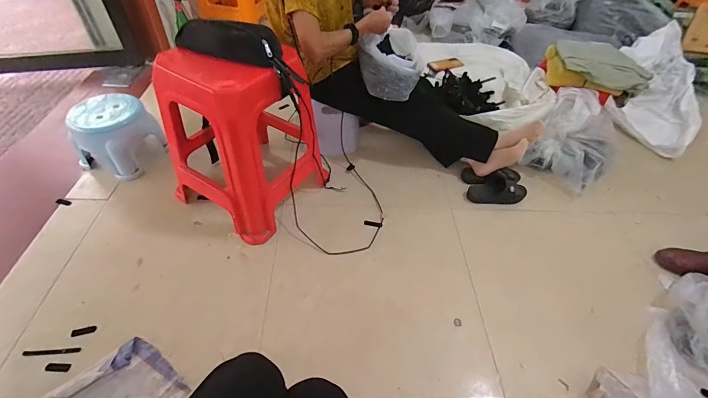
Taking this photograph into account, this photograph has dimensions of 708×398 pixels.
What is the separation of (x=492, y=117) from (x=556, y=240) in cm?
48.1

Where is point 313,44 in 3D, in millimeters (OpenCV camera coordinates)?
(-117, -447, 968)

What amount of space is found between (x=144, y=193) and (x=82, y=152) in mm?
264

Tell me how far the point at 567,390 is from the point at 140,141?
4.798 ft

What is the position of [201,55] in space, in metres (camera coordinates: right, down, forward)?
(-0.393, -0.371, 0.859)

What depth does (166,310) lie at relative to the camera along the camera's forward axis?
88.2 cm

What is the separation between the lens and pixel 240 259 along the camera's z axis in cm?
100.2

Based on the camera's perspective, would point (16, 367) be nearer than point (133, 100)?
Yes

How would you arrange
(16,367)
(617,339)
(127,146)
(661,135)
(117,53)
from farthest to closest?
(117,53)
(661,135)
(127,146)
(617,339)
(16,367)

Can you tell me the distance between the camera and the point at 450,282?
38.90 inches

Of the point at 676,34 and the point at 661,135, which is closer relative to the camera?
the point at 661,135

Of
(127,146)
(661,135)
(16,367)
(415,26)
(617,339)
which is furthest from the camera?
(415,26)

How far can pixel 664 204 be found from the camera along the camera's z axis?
1215 millimetres

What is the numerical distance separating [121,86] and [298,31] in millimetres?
1098

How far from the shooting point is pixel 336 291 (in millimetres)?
948

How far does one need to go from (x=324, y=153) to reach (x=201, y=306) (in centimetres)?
66.4

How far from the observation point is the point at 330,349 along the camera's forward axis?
854mm

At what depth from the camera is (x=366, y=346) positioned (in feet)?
2.85

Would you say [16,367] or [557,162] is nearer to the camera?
[16,367]

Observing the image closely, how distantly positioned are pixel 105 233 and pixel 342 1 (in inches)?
41.30

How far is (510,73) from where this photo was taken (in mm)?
1431

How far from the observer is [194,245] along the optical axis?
3.339ft

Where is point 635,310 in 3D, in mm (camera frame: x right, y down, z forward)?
(785, 311, 953)
